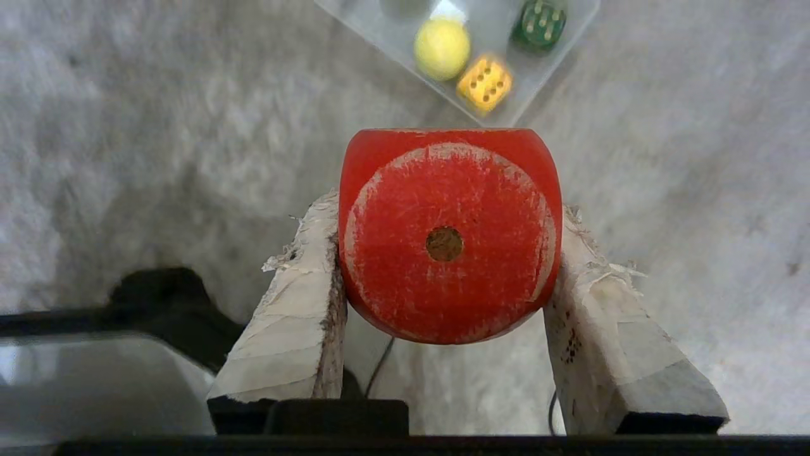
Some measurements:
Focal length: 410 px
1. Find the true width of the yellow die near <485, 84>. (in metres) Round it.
about 0.05 metres
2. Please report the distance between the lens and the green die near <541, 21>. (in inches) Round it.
about 18 inches
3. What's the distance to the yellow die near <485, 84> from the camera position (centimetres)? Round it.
about 47 centimetres
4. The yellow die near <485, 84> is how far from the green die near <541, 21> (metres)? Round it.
about 0.09 metres
